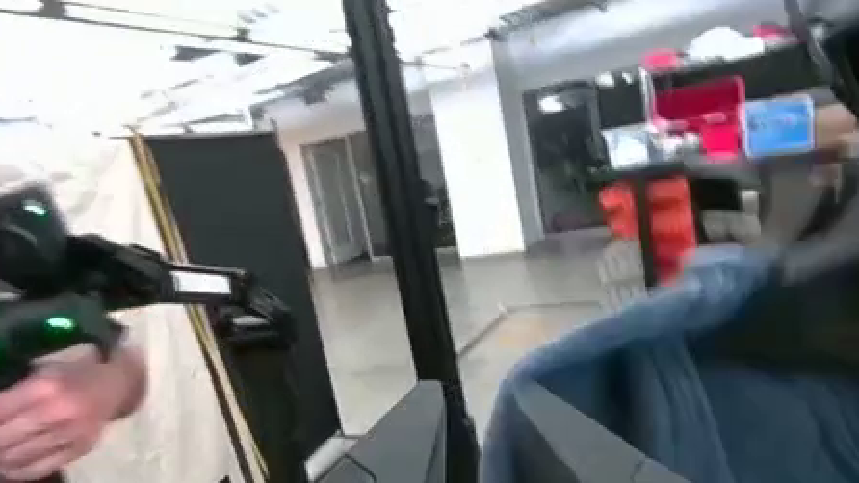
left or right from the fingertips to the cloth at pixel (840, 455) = right
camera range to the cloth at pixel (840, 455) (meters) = 0.178
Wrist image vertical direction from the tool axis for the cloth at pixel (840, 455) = down
